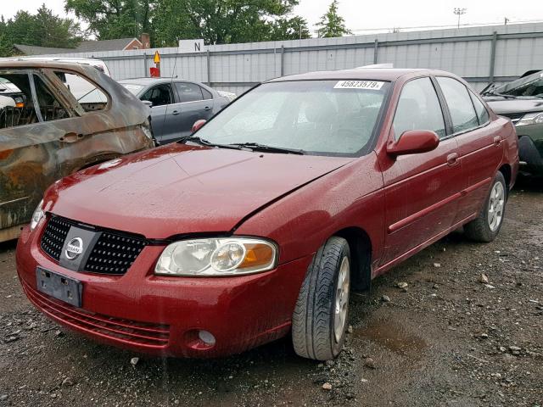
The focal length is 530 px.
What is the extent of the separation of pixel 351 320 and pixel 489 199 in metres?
2.12

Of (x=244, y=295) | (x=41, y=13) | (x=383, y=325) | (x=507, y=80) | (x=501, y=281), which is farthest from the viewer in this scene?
(x=41, y=13)

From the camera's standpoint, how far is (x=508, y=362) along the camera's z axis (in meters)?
2.75

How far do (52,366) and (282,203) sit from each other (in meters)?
1.47

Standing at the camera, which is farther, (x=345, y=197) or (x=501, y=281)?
(x=501, y=281)

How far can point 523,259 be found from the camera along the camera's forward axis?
14.2ft

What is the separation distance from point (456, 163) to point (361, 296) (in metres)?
1.20

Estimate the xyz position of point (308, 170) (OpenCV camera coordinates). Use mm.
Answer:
(195, -173, 2777)

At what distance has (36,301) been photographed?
2625mm

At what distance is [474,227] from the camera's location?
4609 mm

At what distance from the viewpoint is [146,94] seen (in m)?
8.63

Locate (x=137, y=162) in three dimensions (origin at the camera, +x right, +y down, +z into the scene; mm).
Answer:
(-804, -248, 3164)

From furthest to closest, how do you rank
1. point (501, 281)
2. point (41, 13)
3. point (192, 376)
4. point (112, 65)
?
point (41, 13)
point (112, 65)
point (501, 281)
point (192, 376)

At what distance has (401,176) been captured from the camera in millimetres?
3168

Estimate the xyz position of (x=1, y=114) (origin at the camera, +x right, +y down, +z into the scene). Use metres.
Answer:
(-2.57, -0.85, 5.00)

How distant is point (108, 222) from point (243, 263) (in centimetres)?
64

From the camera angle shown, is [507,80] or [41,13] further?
[41,13]

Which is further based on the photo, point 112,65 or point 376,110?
point 112,65

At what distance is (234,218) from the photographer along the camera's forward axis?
2275 mm

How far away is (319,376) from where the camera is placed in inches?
102

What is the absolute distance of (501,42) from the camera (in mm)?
12492

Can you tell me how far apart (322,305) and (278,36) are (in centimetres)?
5192

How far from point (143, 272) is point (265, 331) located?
60cm
